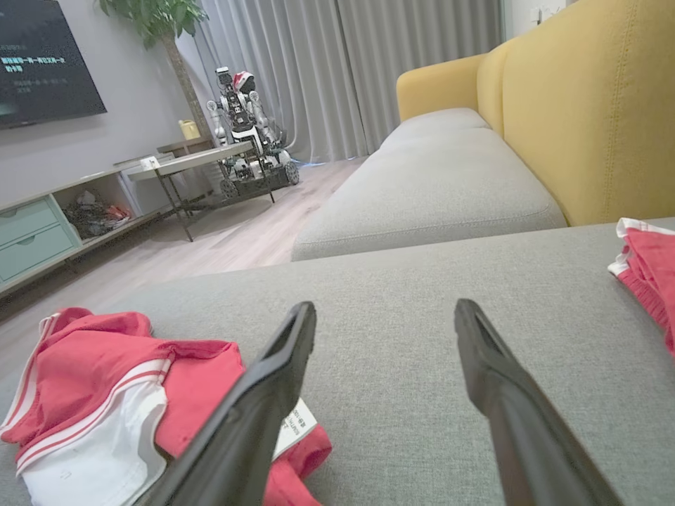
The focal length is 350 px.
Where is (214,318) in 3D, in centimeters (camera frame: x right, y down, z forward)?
(-14.0, 7.5, 42.2)

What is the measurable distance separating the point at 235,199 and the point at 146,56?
60.45 inches

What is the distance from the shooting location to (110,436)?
28.5 centimetres

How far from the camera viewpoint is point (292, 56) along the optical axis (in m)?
3.436

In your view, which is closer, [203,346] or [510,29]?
[203,346]

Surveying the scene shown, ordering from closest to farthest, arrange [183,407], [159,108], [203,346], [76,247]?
[183,407] → [203,346] → [76,247] → [159,108]

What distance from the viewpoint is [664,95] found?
1.282 feet

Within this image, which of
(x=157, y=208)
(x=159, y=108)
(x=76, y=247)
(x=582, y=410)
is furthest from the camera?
(x=159, y=108)

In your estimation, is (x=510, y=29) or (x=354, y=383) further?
(x=510, y=29)

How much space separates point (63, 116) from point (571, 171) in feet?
9.491

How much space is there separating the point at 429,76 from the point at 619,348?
8.483ft

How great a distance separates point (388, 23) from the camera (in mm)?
3063

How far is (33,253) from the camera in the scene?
194.5 centimetres

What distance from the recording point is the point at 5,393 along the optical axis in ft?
1.404

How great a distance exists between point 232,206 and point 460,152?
222.6cm

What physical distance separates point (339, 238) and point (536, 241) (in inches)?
15.22

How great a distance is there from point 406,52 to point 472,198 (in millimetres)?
3044

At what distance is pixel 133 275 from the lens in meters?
1.957

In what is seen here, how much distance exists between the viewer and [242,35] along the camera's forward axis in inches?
137.05

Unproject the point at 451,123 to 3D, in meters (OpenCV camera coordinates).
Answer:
(0.571, -0.649, 1.695)

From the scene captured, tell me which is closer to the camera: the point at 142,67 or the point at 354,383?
the point at 354,383

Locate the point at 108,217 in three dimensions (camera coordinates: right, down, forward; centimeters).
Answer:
(-148.2, -23.1, 243.2)

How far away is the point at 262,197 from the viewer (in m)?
2.897
